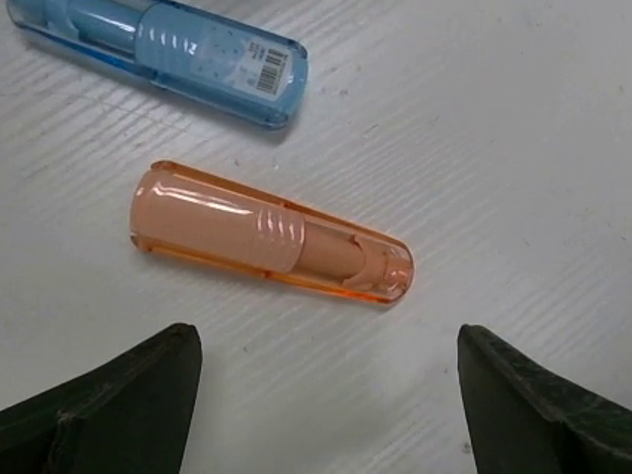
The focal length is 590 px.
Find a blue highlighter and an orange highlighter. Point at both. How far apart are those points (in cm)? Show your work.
Blue highlighter: pixel (237, 69), depth ≈ 16.7 cm
Orange highlighter: pixel (194, 215), depth ≈ 16.5 cm
Gap in the image plane ≈ 4.4 cm
Depth gap = 16.7 - 16.5 = 0.2 cm
Total distance = √(gap in the image plane² + depth gap²) = √(4.4² + 0.2²) = 4.4 cm
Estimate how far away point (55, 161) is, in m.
0.169
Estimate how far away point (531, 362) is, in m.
0.113
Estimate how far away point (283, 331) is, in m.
0.182
